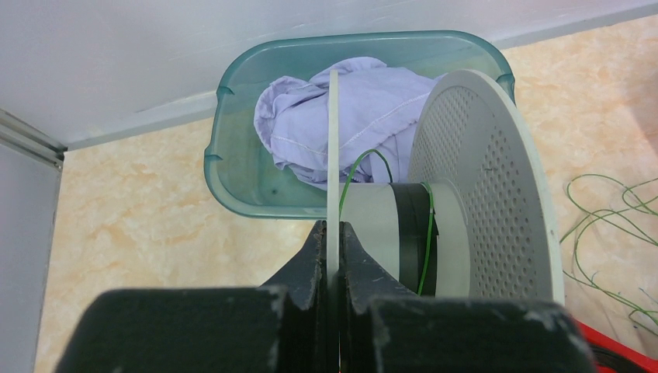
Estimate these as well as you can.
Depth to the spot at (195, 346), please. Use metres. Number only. 0.031
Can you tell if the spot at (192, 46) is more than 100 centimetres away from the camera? no
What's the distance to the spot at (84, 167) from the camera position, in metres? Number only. 0.520
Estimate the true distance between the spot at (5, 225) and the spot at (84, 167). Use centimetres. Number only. 12.3
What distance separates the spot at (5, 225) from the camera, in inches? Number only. 18.4
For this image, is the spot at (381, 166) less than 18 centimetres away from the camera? no
